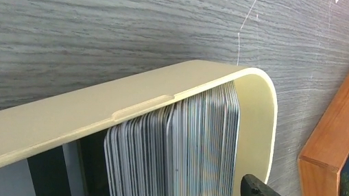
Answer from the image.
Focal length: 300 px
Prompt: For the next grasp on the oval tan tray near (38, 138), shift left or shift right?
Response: Left.

